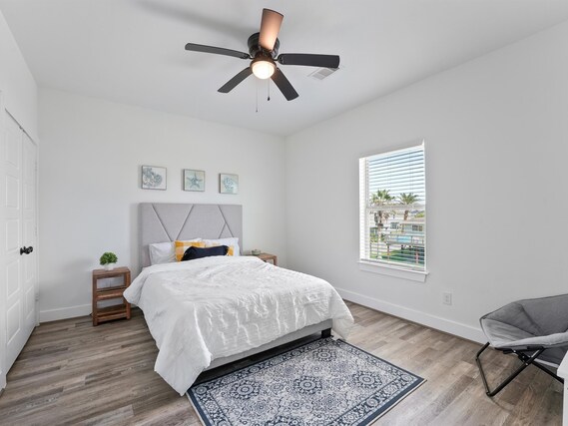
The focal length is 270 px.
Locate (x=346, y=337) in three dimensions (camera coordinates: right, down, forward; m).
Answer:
(0.64, 1.27, 2.77)

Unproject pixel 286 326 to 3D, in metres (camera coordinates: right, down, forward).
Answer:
(0.02, 1.00, 2.40)

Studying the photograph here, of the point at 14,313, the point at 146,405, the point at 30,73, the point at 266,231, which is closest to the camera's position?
the point at 146,405

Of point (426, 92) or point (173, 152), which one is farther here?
point (173, 152)

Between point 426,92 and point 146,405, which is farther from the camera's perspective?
point 426,92

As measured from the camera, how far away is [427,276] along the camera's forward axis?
3125 mm

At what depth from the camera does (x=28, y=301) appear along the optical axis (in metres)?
2.75

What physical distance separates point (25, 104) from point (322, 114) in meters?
3.51

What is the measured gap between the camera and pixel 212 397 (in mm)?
1892

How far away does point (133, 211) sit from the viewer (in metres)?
3.74

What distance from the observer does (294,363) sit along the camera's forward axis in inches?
91.7

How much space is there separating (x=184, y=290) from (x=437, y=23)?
10.1ft

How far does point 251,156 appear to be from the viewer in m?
4.87

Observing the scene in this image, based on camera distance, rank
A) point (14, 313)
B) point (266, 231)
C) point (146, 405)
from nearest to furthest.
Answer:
point (146, 405) → point (14, 313) → point (266, 231)

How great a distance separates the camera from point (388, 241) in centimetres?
358

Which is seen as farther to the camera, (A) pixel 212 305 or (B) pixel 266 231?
(B) pixel 266 231

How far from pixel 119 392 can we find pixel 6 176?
188 cm

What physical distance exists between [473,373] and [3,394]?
3.52m

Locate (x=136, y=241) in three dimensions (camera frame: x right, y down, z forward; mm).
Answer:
(-2066, 404, 3755)

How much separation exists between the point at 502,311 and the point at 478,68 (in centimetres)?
228

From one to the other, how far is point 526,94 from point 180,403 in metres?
3.73

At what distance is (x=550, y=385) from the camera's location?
2.01 metres

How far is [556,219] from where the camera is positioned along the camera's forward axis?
2284 mm
